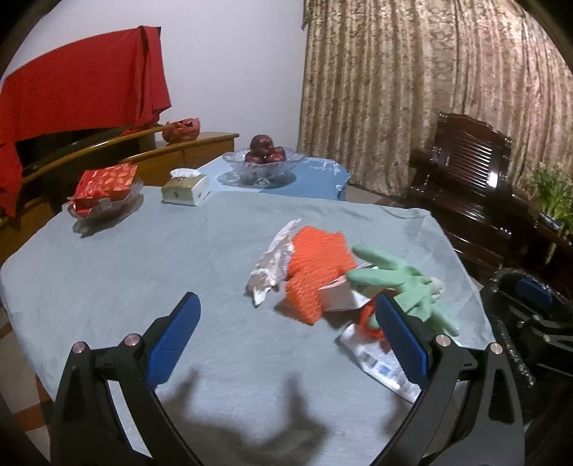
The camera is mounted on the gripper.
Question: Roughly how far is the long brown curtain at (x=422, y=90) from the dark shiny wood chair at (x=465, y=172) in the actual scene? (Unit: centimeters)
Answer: ~84.4 cm

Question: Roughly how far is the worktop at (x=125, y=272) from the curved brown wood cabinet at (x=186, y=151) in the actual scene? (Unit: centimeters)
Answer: ~106.6 cm

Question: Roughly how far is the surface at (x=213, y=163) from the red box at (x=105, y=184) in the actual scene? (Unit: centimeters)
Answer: ~55.0 cm

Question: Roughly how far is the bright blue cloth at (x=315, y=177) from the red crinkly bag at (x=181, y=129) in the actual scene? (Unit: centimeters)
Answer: ~94.0 cm

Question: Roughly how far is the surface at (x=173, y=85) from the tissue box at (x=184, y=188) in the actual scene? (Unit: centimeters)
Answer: ~129.2 cm

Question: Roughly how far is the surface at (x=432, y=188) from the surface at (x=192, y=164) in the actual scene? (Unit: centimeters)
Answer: ~155.7 cm

